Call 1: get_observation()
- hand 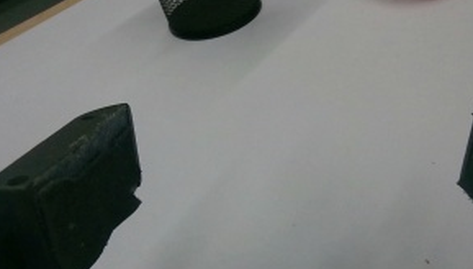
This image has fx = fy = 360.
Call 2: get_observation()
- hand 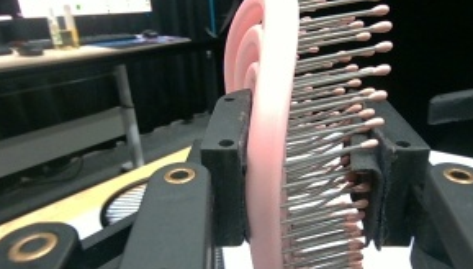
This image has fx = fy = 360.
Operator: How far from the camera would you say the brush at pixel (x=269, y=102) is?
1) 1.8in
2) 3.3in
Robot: 2
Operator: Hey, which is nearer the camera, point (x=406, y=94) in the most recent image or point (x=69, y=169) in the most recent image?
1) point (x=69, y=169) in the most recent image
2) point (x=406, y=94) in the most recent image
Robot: 2
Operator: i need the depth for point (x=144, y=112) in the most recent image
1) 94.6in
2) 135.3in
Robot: 1
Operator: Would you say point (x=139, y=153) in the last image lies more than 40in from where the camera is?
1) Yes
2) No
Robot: 1
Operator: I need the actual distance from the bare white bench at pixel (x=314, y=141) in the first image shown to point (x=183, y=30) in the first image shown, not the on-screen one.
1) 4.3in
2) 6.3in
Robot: 2
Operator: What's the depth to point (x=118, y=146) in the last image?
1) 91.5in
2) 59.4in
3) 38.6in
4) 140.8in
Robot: 1
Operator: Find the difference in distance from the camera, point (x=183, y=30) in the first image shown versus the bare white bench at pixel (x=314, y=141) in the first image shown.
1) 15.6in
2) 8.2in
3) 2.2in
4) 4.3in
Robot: 4
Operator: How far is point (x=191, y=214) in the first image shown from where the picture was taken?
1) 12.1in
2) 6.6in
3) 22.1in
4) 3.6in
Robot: 2
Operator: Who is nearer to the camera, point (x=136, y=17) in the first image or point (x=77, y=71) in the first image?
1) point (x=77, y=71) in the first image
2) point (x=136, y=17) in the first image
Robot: 1
